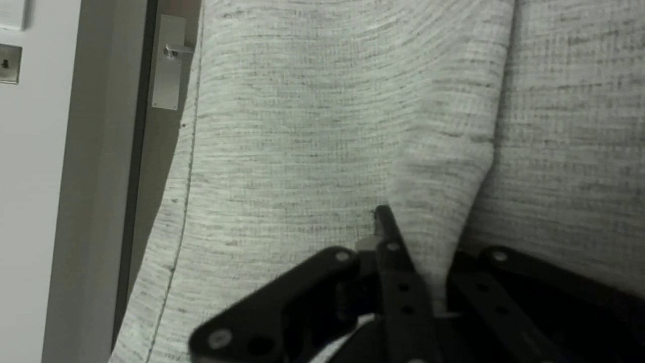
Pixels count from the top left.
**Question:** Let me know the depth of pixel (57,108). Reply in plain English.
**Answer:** Measured from the camera, pixel (57,108) is 124.3 cm away.

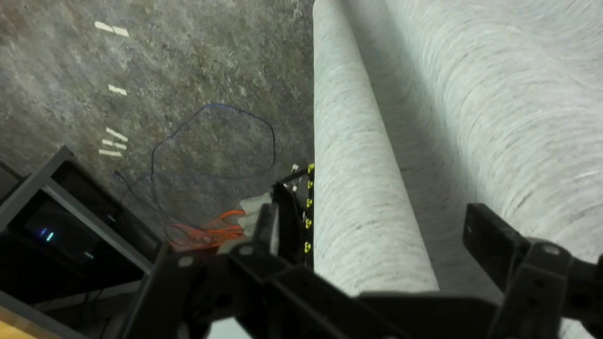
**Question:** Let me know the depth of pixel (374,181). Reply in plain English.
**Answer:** Measured from the camera, pixel (374,181) is 32.1 cm away.

